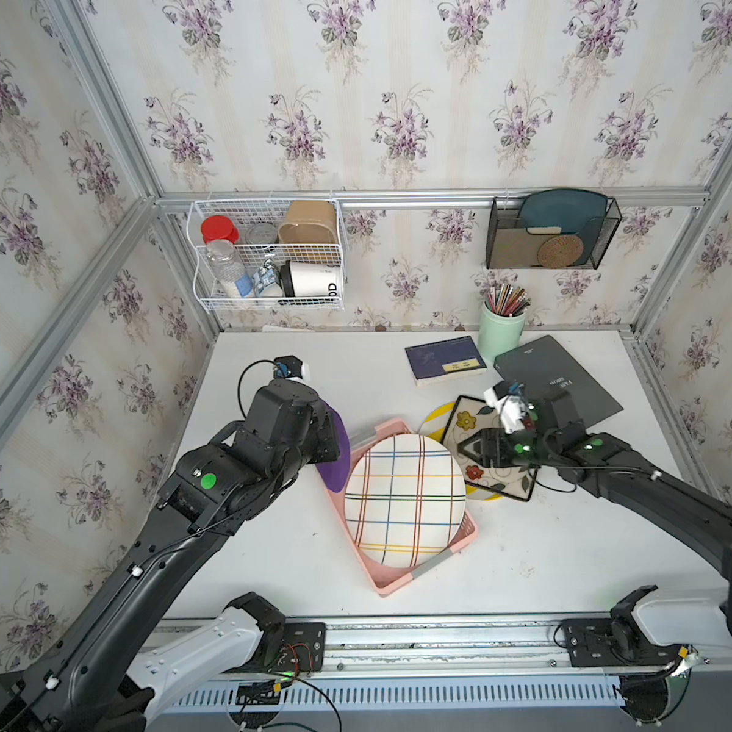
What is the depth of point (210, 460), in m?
0.44
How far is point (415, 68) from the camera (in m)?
0.82
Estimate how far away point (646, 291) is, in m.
1.19
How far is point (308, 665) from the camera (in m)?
0.72
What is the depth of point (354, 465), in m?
0.93
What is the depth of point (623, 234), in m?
1.07
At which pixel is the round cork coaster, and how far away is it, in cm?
(557, 251), 99.6 cm
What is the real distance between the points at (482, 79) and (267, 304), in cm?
62.3
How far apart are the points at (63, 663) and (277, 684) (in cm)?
42.5
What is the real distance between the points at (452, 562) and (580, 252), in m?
0.71
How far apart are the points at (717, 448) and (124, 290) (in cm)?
129.8
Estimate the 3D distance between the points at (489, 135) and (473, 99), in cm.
7.8
